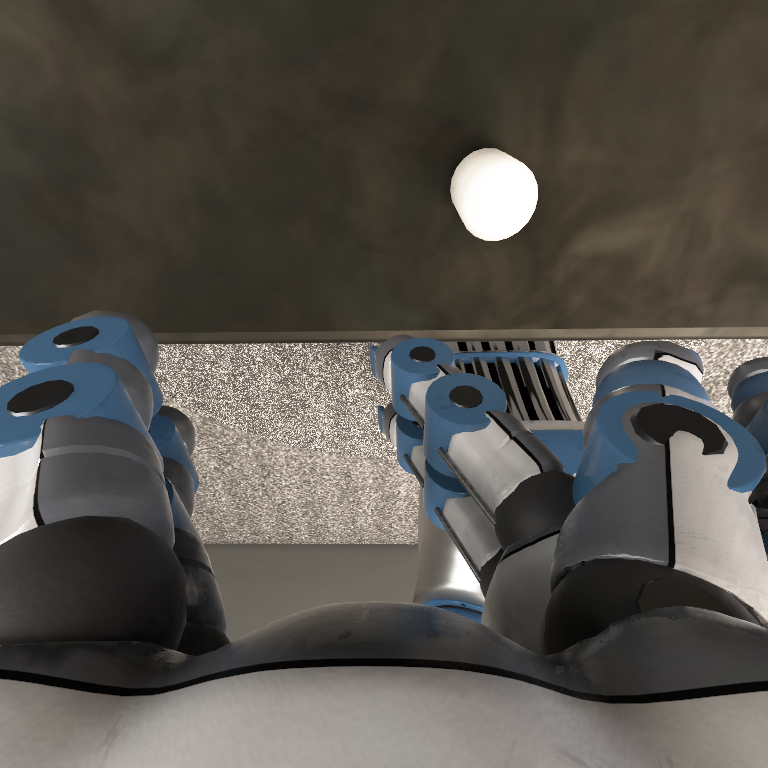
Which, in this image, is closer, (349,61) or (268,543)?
(349,61)

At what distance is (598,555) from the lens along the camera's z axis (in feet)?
0.19

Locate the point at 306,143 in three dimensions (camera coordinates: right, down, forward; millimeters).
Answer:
(-49, -151, 251)

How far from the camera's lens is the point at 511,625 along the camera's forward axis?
8.1cm

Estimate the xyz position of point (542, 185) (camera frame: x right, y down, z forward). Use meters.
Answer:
(0.104, -0.131, 0.264)

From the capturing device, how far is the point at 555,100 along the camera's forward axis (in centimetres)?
23.6

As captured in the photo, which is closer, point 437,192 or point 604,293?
point 437,192

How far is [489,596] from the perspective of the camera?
0.304ft

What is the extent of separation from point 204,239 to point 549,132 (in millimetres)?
240

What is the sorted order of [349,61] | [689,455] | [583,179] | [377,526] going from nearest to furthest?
[689,455] < [349,61] < [583,179] < [377,526]

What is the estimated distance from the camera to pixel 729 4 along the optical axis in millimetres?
211

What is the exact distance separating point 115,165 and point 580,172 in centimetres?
30.2

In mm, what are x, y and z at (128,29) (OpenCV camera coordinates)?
(-141, -195, 220)

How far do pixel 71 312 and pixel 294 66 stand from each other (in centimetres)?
25.6

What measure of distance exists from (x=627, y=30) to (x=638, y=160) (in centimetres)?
6.9

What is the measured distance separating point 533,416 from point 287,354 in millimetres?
884

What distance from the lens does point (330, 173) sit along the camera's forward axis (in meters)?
0.26

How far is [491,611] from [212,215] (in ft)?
0.95

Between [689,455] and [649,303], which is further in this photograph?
[649,303]

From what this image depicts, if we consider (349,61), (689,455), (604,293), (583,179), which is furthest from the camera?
(604,293)

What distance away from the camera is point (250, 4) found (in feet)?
0.70

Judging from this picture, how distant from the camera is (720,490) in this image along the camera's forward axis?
0.205 ft

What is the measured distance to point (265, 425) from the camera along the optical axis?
5.087 ft
